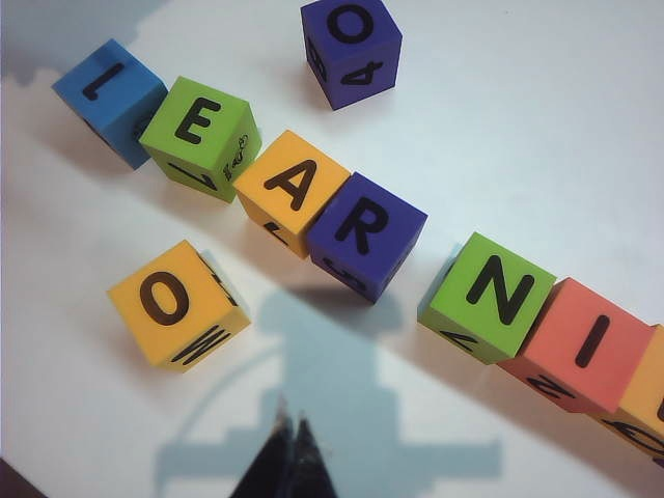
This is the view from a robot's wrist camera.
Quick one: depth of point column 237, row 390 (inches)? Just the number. 11.4
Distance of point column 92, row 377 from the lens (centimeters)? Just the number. 29.3
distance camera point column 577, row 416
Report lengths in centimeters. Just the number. 28.2
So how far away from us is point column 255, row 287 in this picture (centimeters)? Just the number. 30.9
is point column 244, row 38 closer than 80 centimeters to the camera Yes.
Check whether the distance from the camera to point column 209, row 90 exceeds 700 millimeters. No.
